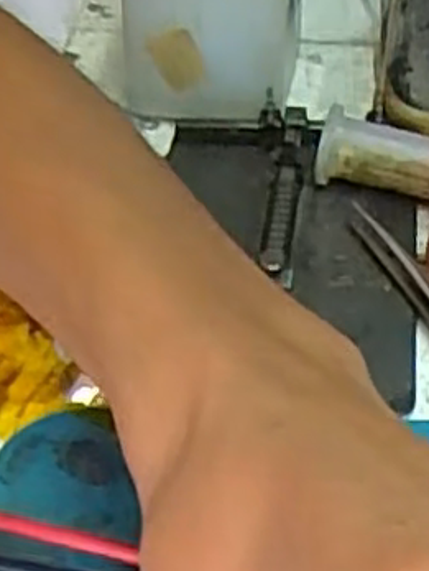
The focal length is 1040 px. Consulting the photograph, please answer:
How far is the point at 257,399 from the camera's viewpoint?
17.3 cm

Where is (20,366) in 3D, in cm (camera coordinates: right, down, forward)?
(-4.9, 2.1, 27.1)

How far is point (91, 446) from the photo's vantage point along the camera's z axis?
250 millimetres

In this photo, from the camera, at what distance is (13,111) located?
0.269 meters

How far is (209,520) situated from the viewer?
0.152 m

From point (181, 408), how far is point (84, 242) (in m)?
0.054

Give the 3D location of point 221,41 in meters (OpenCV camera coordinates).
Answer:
(0.002, -0.084, 0.362)

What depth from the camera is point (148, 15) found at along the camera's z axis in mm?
366

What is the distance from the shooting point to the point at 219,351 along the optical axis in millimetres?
184

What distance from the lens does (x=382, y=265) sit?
295 millimetres

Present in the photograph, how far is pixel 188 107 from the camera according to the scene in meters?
0.340

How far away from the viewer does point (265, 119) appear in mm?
336

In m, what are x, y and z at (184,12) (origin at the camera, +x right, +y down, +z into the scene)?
(-0.010, -0.092, 0.352)
